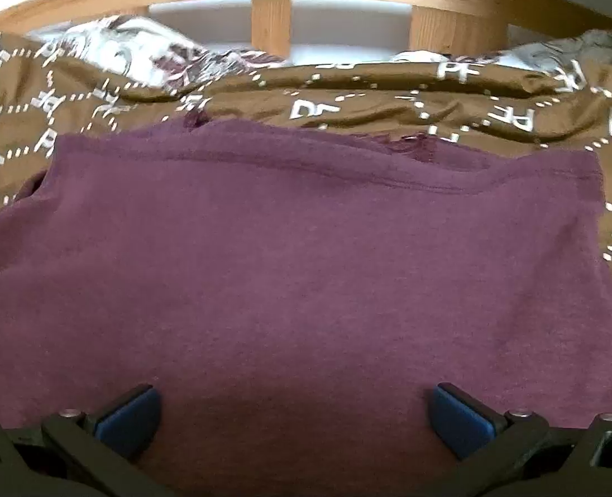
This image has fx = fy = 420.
the spot at (586, 106) camera range: 0.247 meters
the spot at (449, 227)-the spot at (514, 134) closer to camera: the spot at (449, 227)
the spot at (553, 245) distance from viewpoint: 0.197 meters
depth of the spot at (372, 300): 0.200 meters
farthest of the spot at (203, 225) and the spot at (408, 48): the spot at (408, 48)
